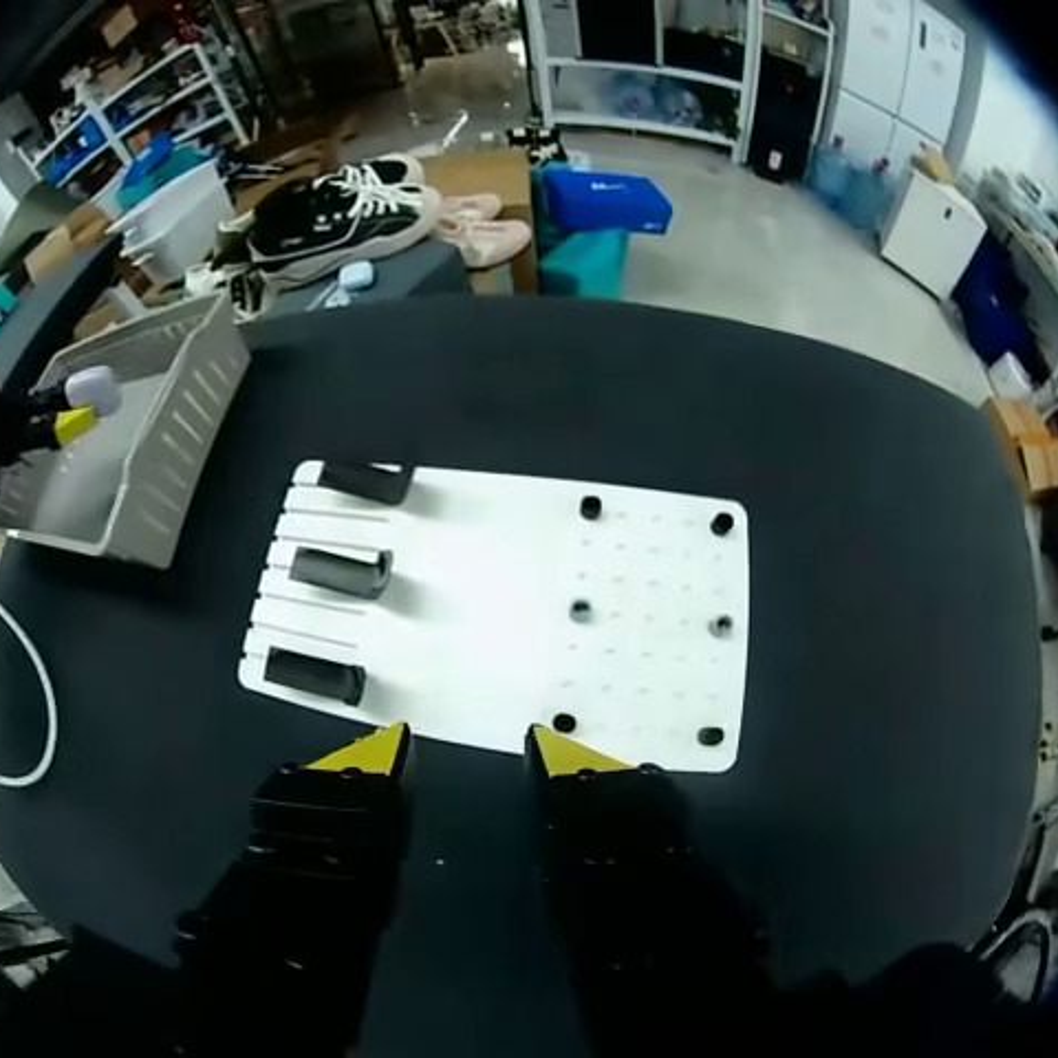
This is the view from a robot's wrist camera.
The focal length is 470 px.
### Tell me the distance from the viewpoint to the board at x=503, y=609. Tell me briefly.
I'd estimate 0.255 meters.

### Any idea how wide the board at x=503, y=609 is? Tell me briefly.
Looks like 0.161 meters.

